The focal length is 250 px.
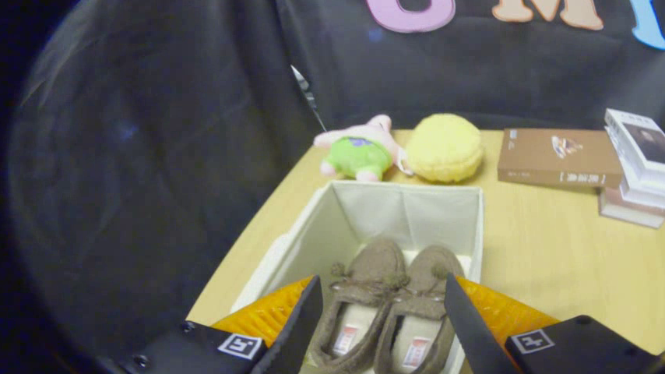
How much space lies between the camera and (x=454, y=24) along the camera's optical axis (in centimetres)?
52.7

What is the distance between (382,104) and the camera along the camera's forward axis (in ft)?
2.796

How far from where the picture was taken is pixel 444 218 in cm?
28.4

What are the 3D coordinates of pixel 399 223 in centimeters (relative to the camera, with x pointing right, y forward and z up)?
(9.0, 33.3, -5.7)

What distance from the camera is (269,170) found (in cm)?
77.6

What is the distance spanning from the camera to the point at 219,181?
0.632 meters

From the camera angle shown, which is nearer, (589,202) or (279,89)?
(589,202)

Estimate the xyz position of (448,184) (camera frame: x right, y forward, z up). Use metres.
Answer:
(0.232, 0.479, 0.006)

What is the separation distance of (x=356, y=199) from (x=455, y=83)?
610 millimetres

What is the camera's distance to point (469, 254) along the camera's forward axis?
31.2 cm

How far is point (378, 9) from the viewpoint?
1.985ft

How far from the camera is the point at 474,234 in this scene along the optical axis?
0.280 metres

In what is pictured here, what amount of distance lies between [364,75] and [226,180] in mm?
588

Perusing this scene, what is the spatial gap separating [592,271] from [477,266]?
287 millimetres

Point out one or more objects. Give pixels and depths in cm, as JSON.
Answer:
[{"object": "wooden worktop", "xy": [561, 253], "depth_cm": 27.3}, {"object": "open storage box", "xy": [359, 210], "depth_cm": 35.3}]

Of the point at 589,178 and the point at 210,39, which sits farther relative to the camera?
the point at 210,39

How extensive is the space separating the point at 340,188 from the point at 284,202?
0.336m

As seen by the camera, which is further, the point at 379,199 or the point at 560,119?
the point at 560,119
